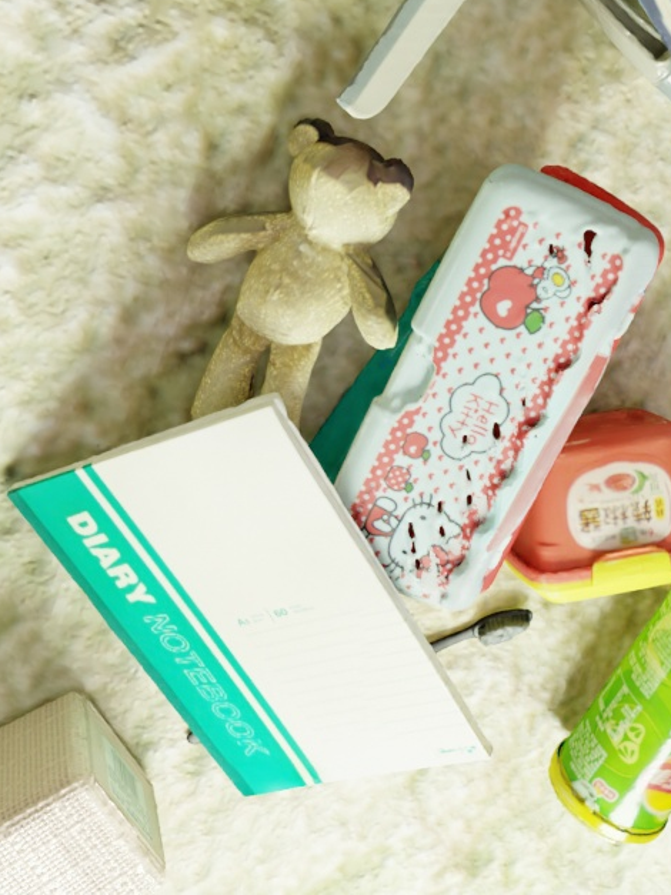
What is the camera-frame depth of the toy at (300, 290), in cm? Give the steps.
Edge pixels: (298, 122), (298, 422)
Real span across the line of sight ≈ 13.2 cm
Span in pixels = 422 - 122 = 300 px
Focal length ≈ 1310 px
Distance = focal length × real span / span in pixels = 1310 × 13.2 / 300 = 57.6 cm
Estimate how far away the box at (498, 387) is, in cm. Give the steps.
Edge pixels: (591, 184), (386, 573)
Real span across the line of sight ≈ 19.2 cm
Span in pixels = √((591 - 386)² + (573 - 184)²) = 440 px
Distance = focal length × real span / span in pixels = 1310 × 19.2 / 440 = 57.2 cm
